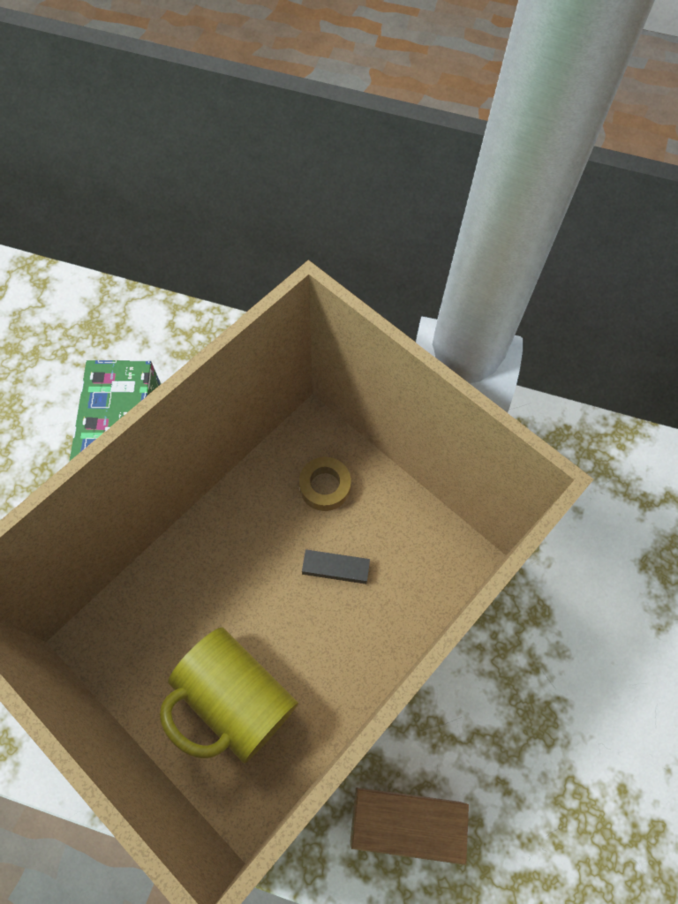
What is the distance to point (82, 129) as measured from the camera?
81.0 cm

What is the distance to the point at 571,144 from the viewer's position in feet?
1.38

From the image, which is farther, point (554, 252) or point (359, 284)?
point (359, 284)

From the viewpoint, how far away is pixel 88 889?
1.37m

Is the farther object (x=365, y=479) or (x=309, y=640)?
(x=365, y=479)

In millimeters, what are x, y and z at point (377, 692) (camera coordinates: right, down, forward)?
(37, 232, 670)

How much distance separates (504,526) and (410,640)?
0.15 metres

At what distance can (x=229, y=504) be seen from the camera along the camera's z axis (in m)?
0.74

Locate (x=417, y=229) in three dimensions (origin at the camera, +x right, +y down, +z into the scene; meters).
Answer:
(0.089, -0.253, 0.792)

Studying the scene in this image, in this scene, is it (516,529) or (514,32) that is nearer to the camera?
(514,32)

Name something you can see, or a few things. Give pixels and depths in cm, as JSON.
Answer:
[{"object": "mug", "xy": [226, 697], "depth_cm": 60.1}]

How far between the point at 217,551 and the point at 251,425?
136mm

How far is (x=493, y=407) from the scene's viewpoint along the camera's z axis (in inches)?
21.74

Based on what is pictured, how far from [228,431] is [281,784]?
33.3 cm

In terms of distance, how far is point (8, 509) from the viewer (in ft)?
2.43

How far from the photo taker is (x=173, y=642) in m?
0.69

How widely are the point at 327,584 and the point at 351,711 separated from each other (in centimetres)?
12.4

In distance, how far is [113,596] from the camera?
70.2cm
